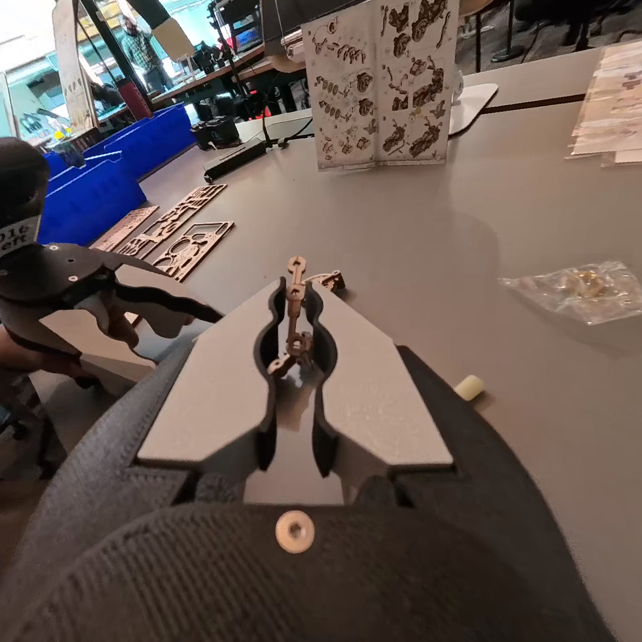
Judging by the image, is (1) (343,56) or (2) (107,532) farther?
(1) (343,56)

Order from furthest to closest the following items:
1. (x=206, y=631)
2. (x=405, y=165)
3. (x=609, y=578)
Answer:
(x=405, y=165) > (x=609, y=578) > (x=206, y=631)

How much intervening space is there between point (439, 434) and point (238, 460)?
43mm

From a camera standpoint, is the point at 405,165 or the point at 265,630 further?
the point at 405,165

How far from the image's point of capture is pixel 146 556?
47mm

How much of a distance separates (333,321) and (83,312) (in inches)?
7.76

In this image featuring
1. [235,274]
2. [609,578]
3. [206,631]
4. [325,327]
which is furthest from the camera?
[235,274]

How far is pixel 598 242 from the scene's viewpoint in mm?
233

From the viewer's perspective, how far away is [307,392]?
221 mm

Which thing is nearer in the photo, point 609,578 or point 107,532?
point 107,532

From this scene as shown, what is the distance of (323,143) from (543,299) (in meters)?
0.344

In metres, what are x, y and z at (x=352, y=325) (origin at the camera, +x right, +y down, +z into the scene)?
(0.010, 0.001, 0.104)

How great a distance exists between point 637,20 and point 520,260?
326.4 cm

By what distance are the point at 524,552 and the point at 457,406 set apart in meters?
0.029

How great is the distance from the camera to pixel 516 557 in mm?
55

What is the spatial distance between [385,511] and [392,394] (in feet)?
0.099

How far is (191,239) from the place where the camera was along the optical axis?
447 millimetres

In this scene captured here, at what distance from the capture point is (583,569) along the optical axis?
132 mm

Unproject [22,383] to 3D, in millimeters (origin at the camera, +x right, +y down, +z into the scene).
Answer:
(-1275, 259, 1288)

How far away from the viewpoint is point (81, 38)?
13.262 feet

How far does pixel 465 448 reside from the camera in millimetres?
70

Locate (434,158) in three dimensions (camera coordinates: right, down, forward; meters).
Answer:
(0.130, -0.189, 0.375)

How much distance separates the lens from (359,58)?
0.361 meters
